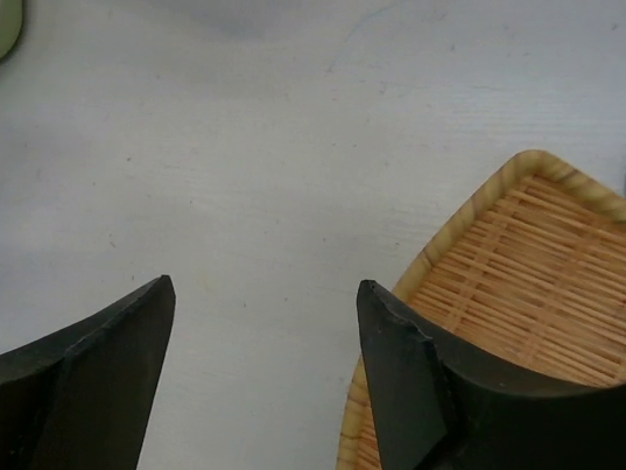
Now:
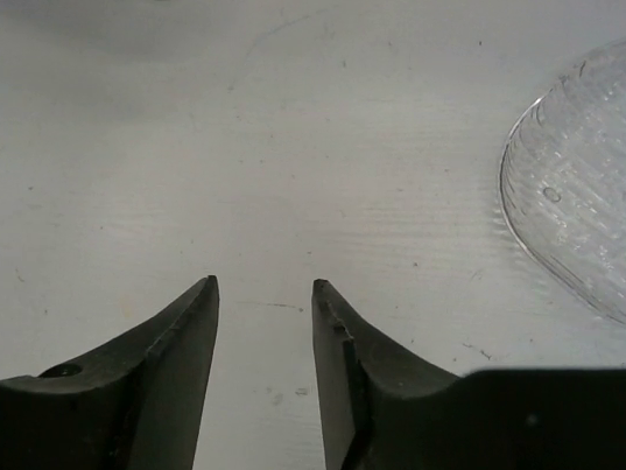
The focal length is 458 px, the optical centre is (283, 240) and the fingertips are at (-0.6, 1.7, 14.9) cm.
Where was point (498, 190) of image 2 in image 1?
[622, 193]
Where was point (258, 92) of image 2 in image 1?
[356, 75]
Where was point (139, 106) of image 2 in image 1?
[234, 85]
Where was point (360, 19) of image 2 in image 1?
[474, 0]
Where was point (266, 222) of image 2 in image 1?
[354, 208]
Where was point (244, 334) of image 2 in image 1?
[322, 321]
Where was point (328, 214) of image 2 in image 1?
[420, 205]
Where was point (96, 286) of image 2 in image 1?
[181, 258]
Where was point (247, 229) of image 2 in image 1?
[334, 214]
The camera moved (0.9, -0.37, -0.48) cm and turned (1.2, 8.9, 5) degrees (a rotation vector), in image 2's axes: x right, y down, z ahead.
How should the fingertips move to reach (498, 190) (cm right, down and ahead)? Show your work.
Match in image 1: (622, 193)
Lens distortion: small, but the parallax is too slight for a reliable depth
Estimated depth: about 24.7 cm
Right of the camera = (x - centre x) * depth / focal length = (498 - 283) * 24.7 / 458 = 11.6 cm
Down from the camera = (y - centre y) * depth / focal length = (190 - 240) * 24.7 / 458 = -2.7 cm
From the fingertips = (right, down, depth) - fingertips = (11.6, -2.7, 24.7) - (-0.6, 1.7, 14.9) = (12.2, -4.4, 9.8) cm
Between the fingers? no
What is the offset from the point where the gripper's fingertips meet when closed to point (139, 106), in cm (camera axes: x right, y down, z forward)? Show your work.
Match in image 1: (234, 85)
Lens distortion: small
With the camera's turn undone = (234, 85) rotated by (-1.2, -8.9, -5) degrees = (147, 99)
Shift in x = 147 - 139 = 8 px, too small to triangulate
Estimated depth: about 32.4 cm
Right of the camera = (x - centre x) * depth / focal length = (139 - 283) * 32.4 / 458 = -10.2 cm
Down from the camera = (y - centre y) * depth / focal length = (106 - 240) * 32.4 / 458 = -9.5 cm
From the fingertips = (right, down, depth) - fingertips = (-10.2, -9.5, 32.4) - (-0.6, 1.7, 14.9) = (-9.6, -11.2, 17.5) cm
Between the fingers? no
